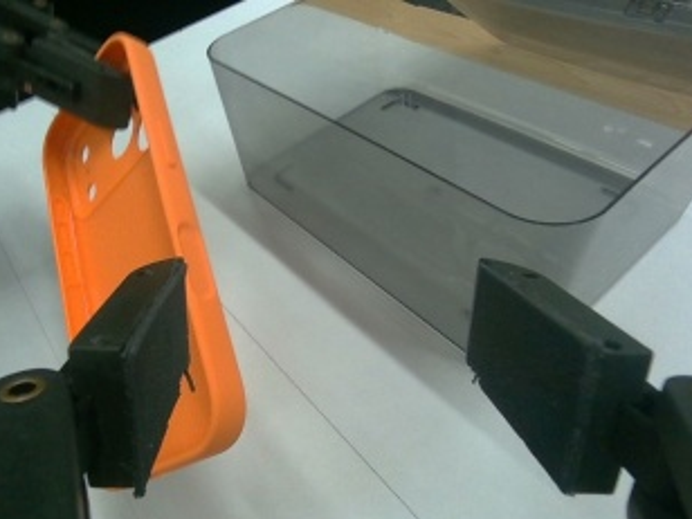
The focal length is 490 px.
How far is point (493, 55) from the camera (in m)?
0.408
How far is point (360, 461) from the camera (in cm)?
21.5
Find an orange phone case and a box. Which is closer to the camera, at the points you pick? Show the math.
Orange phone case: at (124, 223), depth ≈ 18.9 cm
Box: at (448, 149), depth ≈ 33.9 cm
Comparison: 18.9 < 33.9
Closer: orange phone case
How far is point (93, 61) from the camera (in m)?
0.181
